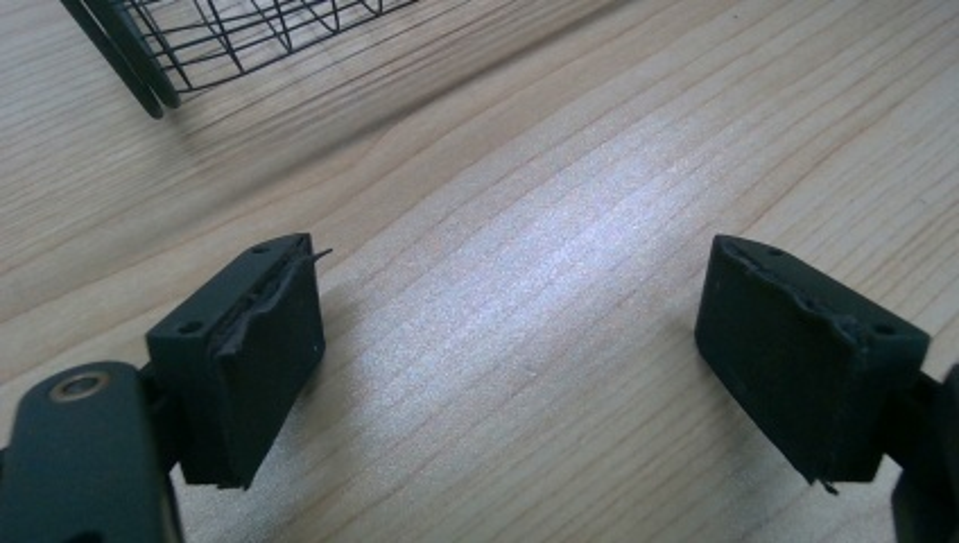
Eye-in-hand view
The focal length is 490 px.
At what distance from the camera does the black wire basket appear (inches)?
5.3 in
